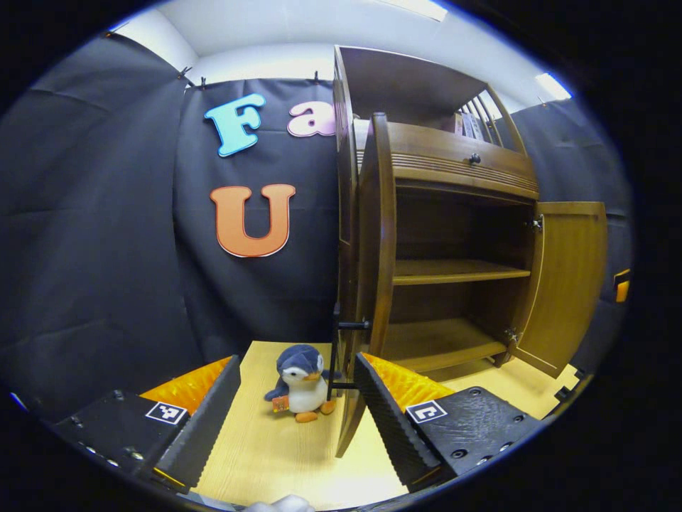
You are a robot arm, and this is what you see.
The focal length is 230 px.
What's the distance to the spot at pixel column 352, row 167 from the camera position?
39.0 cm
In this picture, how far from the camera is the spot at pixel column 292, row 400?
37.3 cm
Could you work out the distance between the spot at pixel column 480, row 316 and the spot at pixel column 315, row 285?
64.9 cm
Under 120 cm from the camera, the spot at pixel column 315, row 285? Return a boolean.
true
I wonder if the spot at pixel column 139, row 375 is further away from the camera than the spot at pixel column 300, row 92. Return a boolean.
false
how far is it the spot at pixel column 352, row 167 to the spot at pixel column 292, row 400
53.5 cm
Tell me the distance between the camera and the spot at pixel column 315, row 133.
75.3 cm
Give me the depth of the spot at pixel column 480, row 316.
71.5 cm
